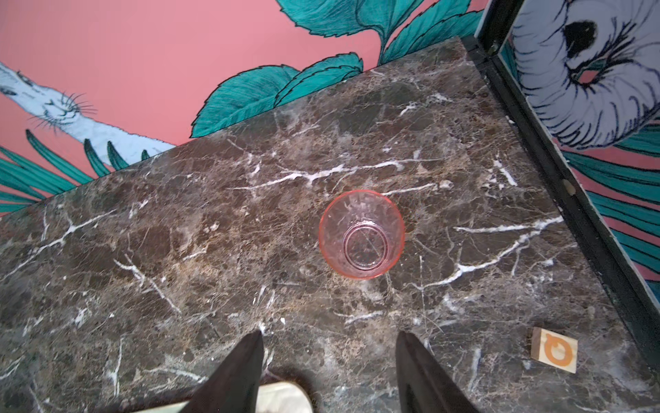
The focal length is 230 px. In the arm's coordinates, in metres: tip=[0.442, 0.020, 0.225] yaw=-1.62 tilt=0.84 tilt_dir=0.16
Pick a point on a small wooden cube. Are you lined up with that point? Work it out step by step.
Small wooden cube: at (553, 347)
Where the gripper would land if it went straight down: (366, 318)
Error right in the image ≈ 0.182 m
Error up in the image ≈ -0.021 m
Image right, in the arm's axes = (cos(yaw), sin(yaw)) = (cos(-1.62), sin(-1.62)) = (-0.049, -0.999)
Image up, in the arm's axes = (-sin(yaw), cos(yaw)) = (0.999, -0.049)
Move = error right × image right + error up × image up = 0.182 × (-0.049, -0.999) + (-0.021) × (0.999, -0.049) = (-0.030, -0.181) m
Goal = tip + move = (0.442, 0.020) + (-0.030, -0.181) = (0.412, -0.161) m
Length of the move = √((-0.030)² + (-0.181)²) = 0.183 m
Lined up (within 0.02 m)? 0.183 ≥ 0.02, so no
